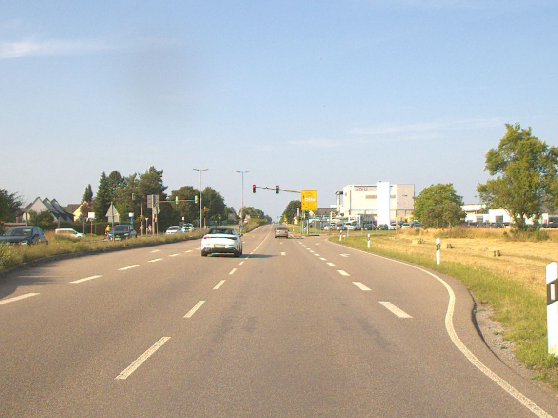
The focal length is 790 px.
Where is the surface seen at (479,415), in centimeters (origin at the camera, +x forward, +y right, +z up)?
(645, 166, -163)

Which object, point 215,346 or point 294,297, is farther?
point 294,297

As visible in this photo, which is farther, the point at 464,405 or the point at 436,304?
the point at 436,304

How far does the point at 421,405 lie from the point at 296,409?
1.10 m

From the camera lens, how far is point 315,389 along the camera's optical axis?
291 inches

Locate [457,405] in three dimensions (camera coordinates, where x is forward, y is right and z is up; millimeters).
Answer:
(6776, 1551, -1629)

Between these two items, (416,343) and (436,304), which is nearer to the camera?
(416,343)

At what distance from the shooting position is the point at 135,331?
11290 millimetres

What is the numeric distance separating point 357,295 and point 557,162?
50580mm

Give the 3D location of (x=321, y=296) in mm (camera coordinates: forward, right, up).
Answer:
(17319, 935, -1837)

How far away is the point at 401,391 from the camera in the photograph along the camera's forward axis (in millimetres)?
7320

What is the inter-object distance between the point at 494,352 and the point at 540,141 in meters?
57.1

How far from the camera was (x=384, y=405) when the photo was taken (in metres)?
6.73

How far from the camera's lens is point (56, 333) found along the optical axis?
10.9 meters

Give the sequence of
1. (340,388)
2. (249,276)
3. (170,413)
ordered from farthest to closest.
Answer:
(249,276), (340,388), (170,413)

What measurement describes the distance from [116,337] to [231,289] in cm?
816

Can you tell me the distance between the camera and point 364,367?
867 centimetres

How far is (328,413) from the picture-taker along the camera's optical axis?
643 centimetres

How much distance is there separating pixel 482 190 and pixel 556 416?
6472cm

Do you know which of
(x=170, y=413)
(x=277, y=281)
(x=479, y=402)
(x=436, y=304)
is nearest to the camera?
(x=170, y=413)

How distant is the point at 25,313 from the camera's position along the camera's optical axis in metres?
13.4

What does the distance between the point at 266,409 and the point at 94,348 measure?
147 inches

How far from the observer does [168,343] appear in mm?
10003
